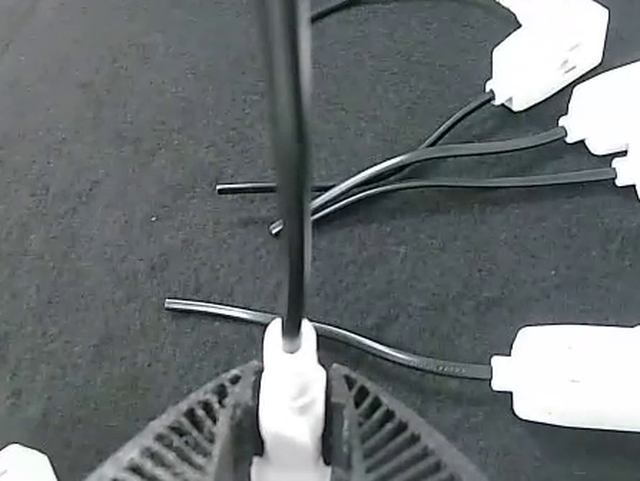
> Give the 3D distance separating the spot at 418,145 and the spot at 387,85. Answer in cm. Tell me briefly.
Around 3.6 cm, point to point.
> Give the 3D distance separating the spot at 616,89 and the spot at 83,132. Answer in cm. Tell me briefly.
Around 23.2 cm, point to point.
> Give the 3D distance separating the spot at 516,169 and the spot at 448,395. Answer in cm. Tell me briefly.
Around 9.3 cm, point to point.
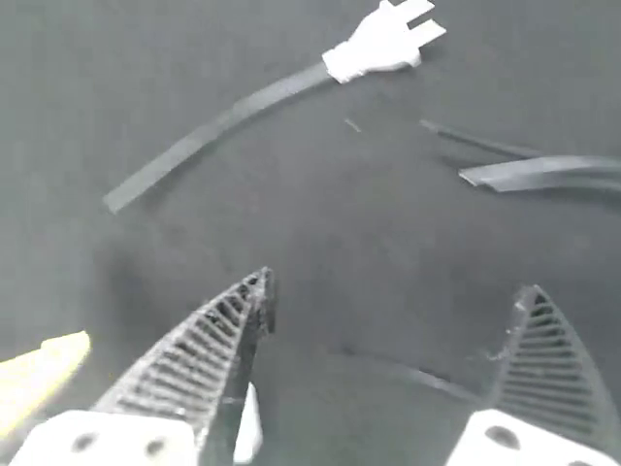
> Give the 3D distance separating the spot at 275,125 and the spot at 143,305. Answer in cm. Tell me briefly.
Around 11.2 cm, point to point.
> Give the 3D distance separating the spot at 392,345 and the spot at 431,354. Answer in cm. Tell me briefly.
Around 1.7 cm, point to point.
> Give the 3D distance separating the spot at 446,299 and the spot at 342,35. Answer in cm. Tell me briefly.
Around 13.4 cm, point to point.
